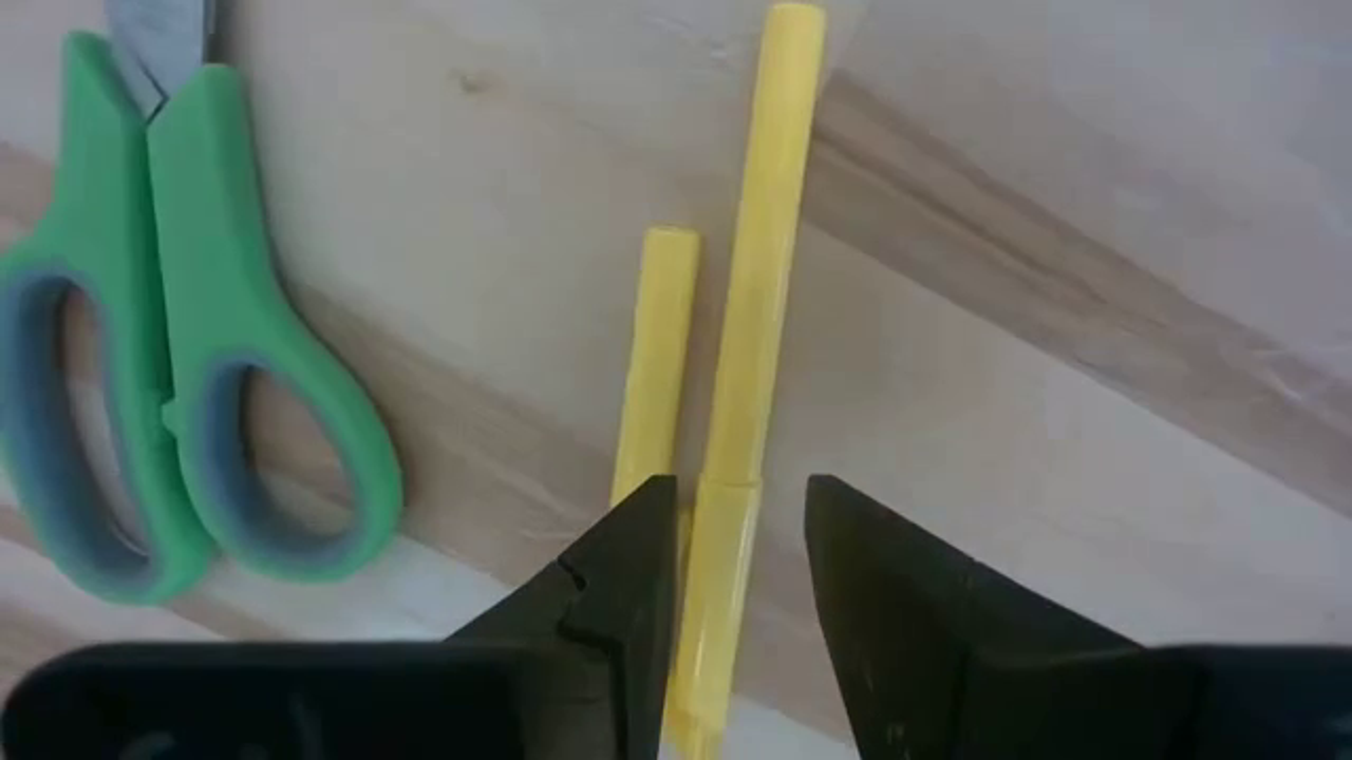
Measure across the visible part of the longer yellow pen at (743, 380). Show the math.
Actual size ≈ 1.0 cm
Edge pixels: (714, 376), (773, 385)
Apparent size = √((773 - 714)² + (385 - 376)²) = 60 px
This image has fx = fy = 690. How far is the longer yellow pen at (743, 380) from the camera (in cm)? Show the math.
Depth = focal length · actual size / apparent size = 690 · 1.0 / 60 = 11.5 cm
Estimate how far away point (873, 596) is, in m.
0.078
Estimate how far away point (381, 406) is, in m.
0.131
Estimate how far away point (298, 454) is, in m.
0.135
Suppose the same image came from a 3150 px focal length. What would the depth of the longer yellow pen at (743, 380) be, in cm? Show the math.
Depth = focal length · actual size / apparent size = 3150 · 1.0 / 60 = 52.5 cm
